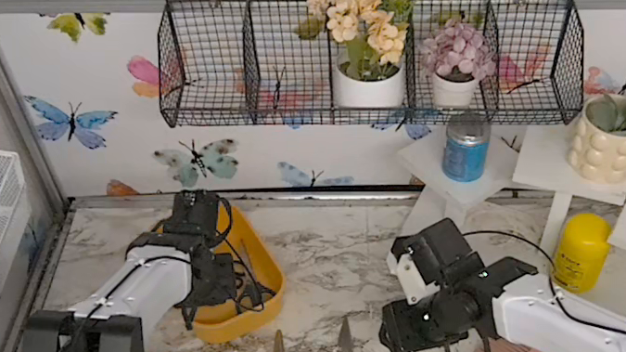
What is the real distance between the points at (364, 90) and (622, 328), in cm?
49.2
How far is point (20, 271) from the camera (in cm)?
118.3
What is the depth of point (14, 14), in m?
0.998
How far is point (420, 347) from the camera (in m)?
0.878
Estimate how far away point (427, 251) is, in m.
0.795
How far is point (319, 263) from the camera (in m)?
1.151
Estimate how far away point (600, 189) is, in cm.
93.0
